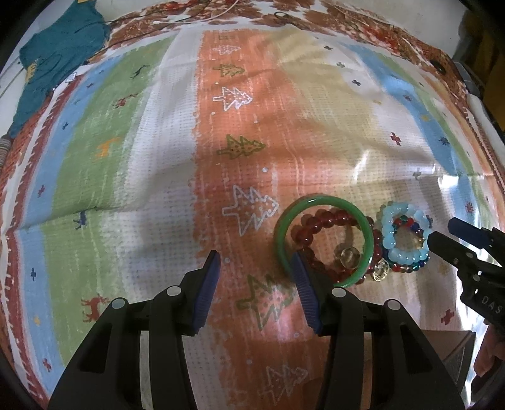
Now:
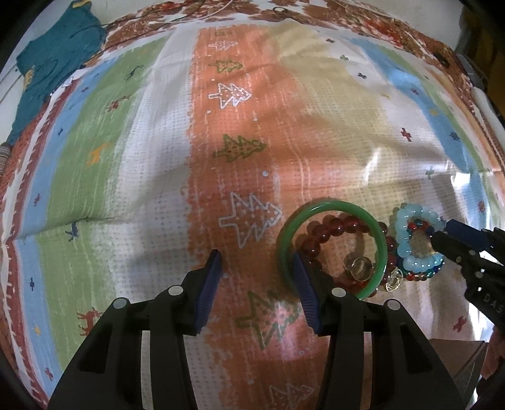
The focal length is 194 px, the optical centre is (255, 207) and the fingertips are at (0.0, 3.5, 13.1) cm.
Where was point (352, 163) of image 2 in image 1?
[342, 163]
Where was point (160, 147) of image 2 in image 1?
[168, 143]
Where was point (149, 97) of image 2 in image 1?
[156, 96]
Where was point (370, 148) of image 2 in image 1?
[359, 150]
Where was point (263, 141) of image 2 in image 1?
[263, 142]
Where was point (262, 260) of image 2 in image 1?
[260, 246]
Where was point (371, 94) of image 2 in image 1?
[363, 100]
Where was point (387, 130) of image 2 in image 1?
[377, 134]
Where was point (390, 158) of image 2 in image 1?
[378, 160]
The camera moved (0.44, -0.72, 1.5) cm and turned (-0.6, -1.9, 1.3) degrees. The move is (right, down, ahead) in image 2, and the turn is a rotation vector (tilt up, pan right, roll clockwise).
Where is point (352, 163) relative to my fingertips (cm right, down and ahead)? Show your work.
Match in image 1: (342, 163)
Lens distortion: too large to triangulate
Depth ≈ 13.8 cm
Right of the camera ≈ 7.7 cm
Down from the camera ≈ -3.6 cm
Offset = (right, down, depth) - fingertips = (7.7, -3.6, 13.8) - (0.0, 3.5, 13.1) = (7.7, -7.1, 0.7) cm
Would the fingertips close on that exact spot? no
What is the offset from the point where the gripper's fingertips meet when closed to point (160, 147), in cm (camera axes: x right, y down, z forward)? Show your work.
Match in image 1: (168, 143)
Lens distortion: noticeable, but triangulation still works here
Corrected for the turn = (168, 143) rotated by (0.6, 1.9, -1.3) degrees = (174, 144)
Shift in x = 174 - 160 = 14 px
Pixels from centre = 174 - 255 = -81 px
Depth = (focal length * move right - pixels from centre * move ahead) / shift = (194 * 0.44 - (-81) * 1.5) / 14 = (85.36 - (-121.5)) / 14 = 206.86 / 14 = 14.8 cm
Right of the camera ≈ -8.2 cm
Down from the camera ≈ -5.2 cm
Offset = (right, down, depth) - fingertips = (-8.2, -5.2, 14.8) - (0.0, 3.5, 13.1) = (-8.2, -8.7, 1.7) cm
Would the fingertips close on that exact spot? no
